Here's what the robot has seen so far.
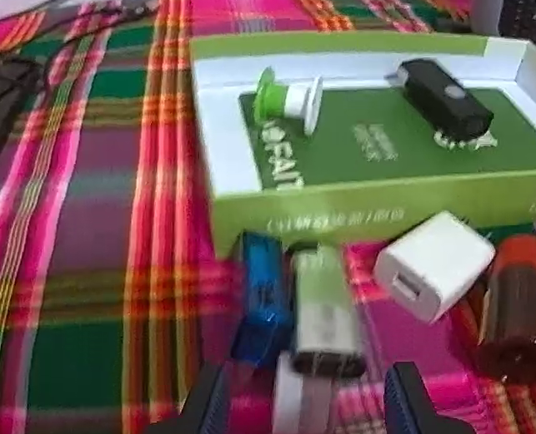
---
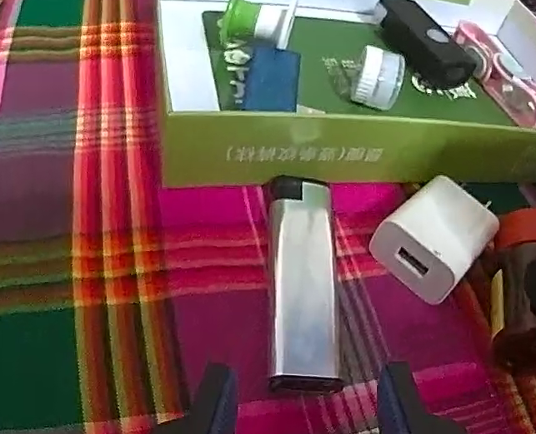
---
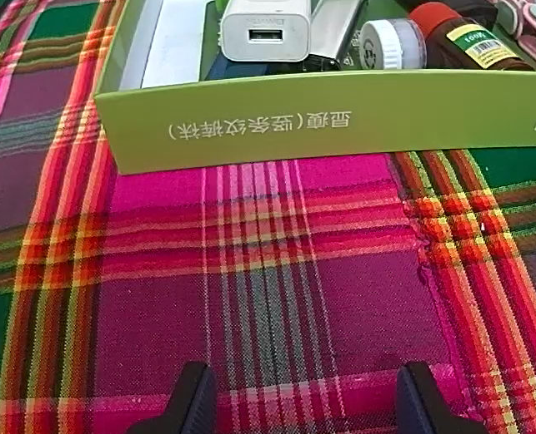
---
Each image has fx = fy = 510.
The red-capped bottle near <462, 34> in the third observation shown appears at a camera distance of 17.3 centimetres.
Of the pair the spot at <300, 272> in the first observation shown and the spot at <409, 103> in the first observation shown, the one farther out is the spot at <409, 103> in the first observation shown.
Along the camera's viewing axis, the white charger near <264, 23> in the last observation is 17.8 centimetres out.
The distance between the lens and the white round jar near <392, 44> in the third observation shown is 18.1 centimetres.
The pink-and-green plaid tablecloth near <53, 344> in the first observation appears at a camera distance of 18.0 centimetres.
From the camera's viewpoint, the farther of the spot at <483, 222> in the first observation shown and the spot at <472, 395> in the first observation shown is the spot at <483, 222> in the first observation shown.
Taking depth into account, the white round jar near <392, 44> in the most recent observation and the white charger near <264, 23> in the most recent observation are 4.8 centimetres apart.
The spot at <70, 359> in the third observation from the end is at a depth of 17.6 centimetres.
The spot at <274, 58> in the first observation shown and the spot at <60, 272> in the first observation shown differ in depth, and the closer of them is the spot at <60, 272> in the first observation shown.
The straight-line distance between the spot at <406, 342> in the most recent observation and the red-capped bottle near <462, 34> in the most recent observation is 11.6 centimetres.
